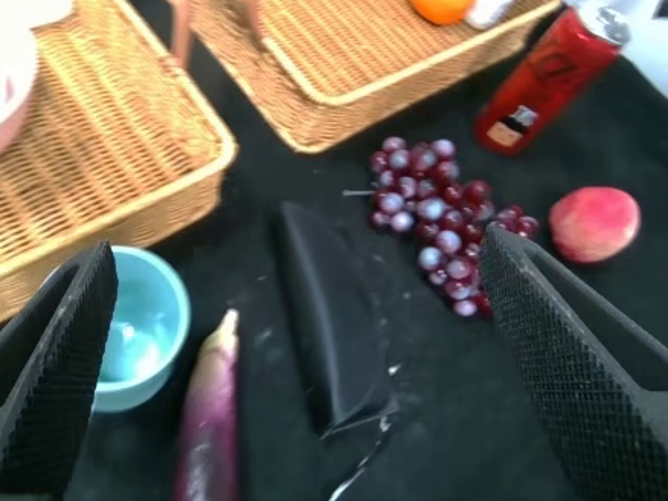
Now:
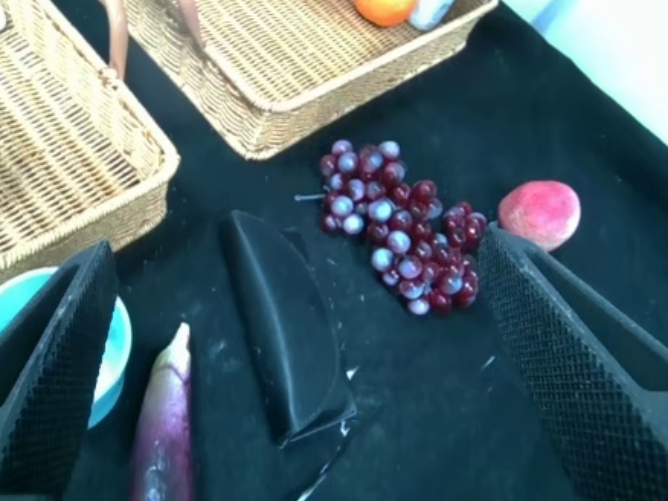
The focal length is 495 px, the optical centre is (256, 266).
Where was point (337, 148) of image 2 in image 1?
[389, 145]
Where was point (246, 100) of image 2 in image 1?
[301, 92]
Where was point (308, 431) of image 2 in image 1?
[349, 424]
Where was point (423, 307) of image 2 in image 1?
[469, 309]
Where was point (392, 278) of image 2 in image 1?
[439, 278]
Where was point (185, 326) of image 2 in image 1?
[232, 312]
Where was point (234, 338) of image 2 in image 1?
[279, 327]
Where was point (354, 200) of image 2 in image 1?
[404, 198]
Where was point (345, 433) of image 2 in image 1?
[385, 428]
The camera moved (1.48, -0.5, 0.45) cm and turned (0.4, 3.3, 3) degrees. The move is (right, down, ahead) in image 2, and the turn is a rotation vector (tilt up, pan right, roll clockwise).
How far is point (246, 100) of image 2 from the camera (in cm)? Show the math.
Match in image 1: (301, 92)
Lens distortion: small
Corrected for the turn = (301, 92) rotated by (-0.4, -3.3, -3) degrees = (263, 95)
Disparity in x = 263 - 246 = 17 px
Pixels from centre = 263 - 256 = 7 px
Depth = (focal length * move right - pixels from centre * move ahead) / disparity = (495 * 1.48 - 7 * 0.45) / 17 = (732.6 - 3.15) / 17 = 729.45 / 17 = 42.9 cm
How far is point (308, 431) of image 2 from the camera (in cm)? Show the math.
Match in image 1: (349, 424)
Lens distortion: small
Corrected for the turn = (349, 424) rotated by (-0.4, -3.3, -3) degrees = (328, 422)
Disparity in x = 328 - 308 = 20 px
Pixels from centre = 328 - 256 = 72 px
Depth = (focal length * move right - pixels from centre * move ahead) / disparity = (495 * 1.48 - 72 * 0.45) / 20 = (732.6 - 32.4) / 20 = 700.2 / 20 = 35.0 cm
